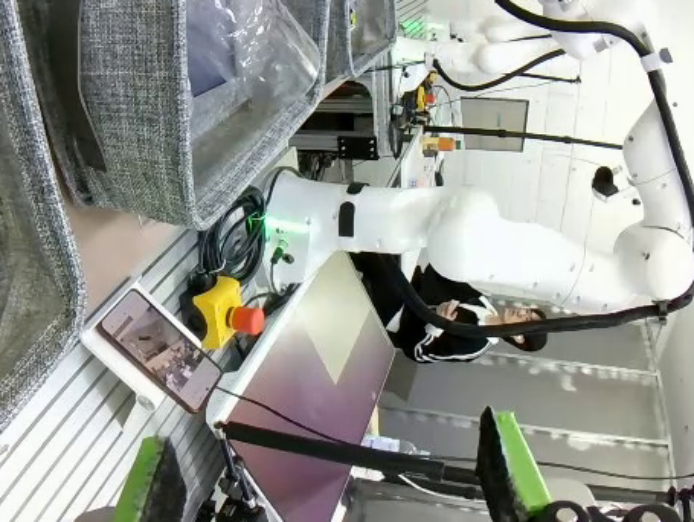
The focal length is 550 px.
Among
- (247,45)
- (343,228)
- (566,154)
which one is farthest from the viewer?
(566,154)

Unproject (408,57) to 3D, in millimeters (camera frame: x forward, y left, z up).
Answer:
(2014, -242, 780)

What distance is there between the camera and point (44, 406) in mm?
483

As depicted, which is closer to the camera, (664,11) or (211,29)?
(211,29)

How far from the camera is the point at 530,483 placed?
0.106 m

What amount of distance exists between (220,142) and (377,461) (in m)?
0.383

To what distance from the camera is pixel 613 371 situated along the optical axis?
145.87 inches

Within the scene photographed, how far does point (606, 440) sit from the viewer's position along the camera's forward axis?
3236 millimetres

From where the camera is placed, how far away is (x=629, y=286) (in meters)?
0.699

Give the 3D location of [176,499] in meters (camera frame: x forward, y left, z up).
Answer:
(0.116, 0.039, -0.056)

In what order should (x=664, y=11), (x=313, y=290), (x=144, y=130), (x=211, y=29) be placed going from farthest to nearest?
1. (x=664, y=11)
2. (x=313, y=290)
3. (x=211, y=29)
4. (x=144, y=130)

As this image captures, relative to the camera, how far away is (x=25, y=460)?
17.67 inches

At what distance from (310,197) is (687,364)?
3399mm

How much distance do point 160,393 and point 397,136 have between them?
1.744m

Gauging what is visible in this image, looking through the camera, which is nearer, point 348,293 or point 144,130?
point 144,130

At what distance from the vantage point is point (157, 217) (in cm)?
31.6

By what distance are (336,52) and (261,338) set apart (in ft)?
1.594

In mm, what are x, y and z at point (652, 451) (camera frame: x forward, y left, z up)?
(3108, -2040, -1208)

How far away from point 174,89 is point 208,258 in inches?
20.59

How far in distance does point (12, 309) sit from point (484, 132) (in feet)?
8.506

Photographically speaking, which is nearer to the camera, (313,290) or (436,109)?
(313,290)

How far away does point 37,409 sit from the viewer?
470 mm

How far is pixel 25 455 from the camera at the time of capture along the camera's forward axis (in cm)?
44.9
